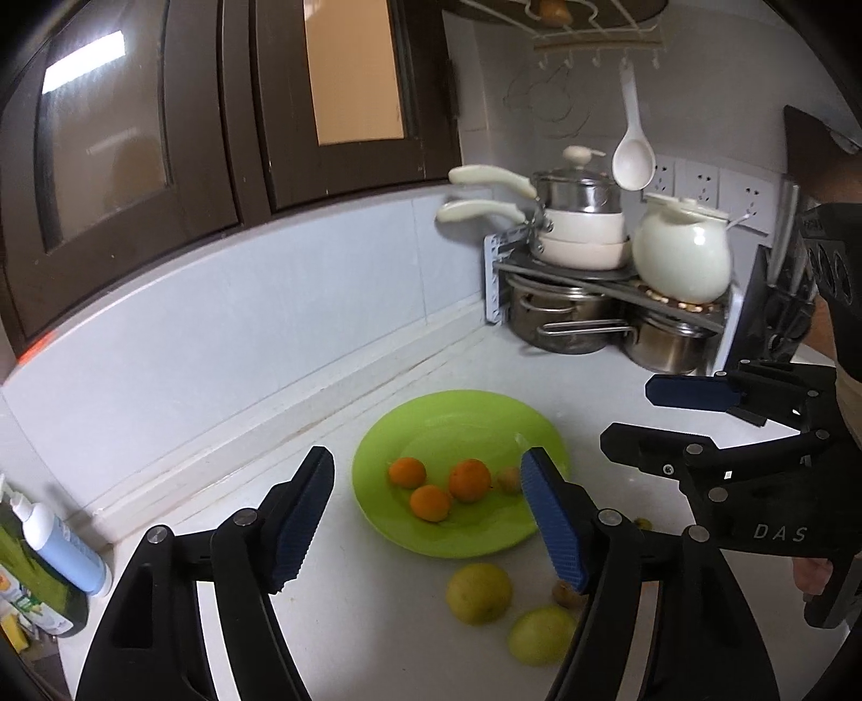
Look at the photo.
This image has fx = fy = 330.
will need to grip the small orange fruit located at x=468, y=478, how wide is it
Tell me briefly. The width of the small orange fruit located at x=468, y=478 is 1.6 inches.
